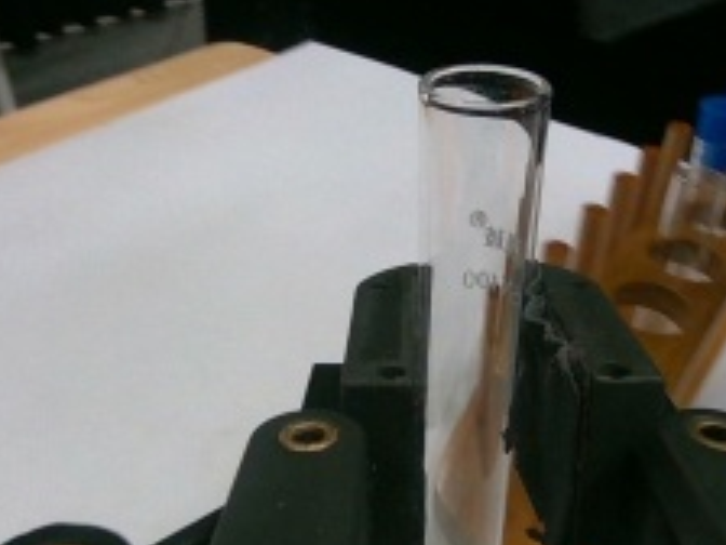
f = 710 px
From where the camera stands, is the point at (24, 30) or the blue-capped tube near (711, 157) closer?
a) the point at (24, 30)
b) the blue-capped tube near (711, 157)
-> b
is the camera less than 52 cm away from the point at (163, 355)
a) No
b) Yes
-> b
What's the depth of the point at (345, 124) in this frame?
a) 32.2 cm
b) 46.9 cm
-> b
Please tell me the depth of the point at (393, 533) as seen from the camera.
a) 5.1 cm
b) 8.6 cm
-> b
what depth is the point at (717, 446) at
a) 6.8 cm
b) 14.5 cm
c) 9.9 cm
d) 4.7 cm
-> a
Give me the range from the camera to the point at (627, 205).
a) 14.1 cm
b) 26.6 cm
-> b
